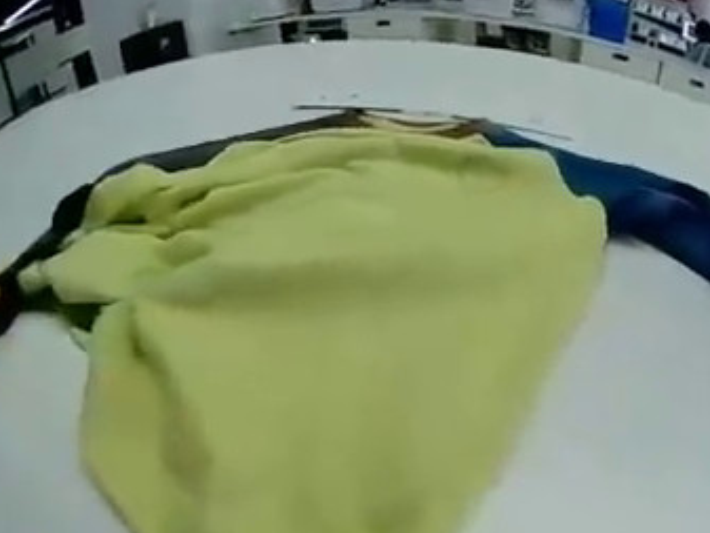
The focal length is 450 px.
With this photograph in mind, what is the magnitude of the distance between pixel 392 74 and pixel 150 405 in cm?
57.4

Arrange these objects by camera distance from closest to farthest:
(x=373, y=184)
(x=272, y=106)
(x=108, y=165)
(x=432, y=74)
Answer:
(x=373, y=184) → (x=108, y=165) → (x=272, y=106) → (x=432, y=74)

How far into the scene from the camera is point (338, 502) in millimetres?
117

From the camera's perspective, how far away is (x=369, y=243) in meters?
0.21

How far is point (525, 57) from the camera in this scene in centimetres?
78.2

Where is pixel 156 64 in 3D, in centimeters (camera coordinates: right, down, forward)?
(-117.5, -130.4, 232.8)

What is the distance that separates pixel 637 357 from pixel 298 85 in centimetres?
55.5

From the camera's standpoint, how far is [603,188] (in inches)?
10.13

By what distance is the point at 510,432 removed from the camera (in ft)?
0.45

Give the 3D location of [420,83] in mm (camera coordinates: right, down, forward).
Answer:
(80, -248, 551)

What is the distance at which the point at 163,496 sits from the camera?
0.12m

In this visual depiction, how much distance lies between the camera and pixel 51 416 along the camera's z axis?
0.16m

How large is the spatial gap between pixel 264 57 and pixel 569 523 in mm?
960

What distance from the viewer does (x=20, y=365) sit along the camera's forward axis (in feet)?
0.62

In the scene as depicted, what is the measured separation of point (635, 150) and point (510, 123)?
12.9 centimetres

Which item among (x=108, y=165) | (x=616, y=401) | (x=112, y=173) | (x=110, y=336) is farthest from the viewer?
(x=108, y=165)

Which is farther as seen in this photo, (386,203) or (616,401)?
(386,203)

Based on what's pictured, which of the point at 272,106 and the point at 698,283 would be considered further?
the point at 272,106

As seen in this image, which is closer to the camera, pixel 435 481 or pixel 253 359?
pixel 435 481

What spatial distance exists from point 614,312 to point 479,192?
0.383 feet

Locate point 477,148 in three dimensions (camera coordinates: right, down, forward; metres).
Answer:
(0.083, -0.087, 0.301)

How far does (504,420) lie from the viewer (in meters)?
0.14

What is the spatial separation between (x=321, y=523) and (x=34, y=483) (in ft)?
0.41
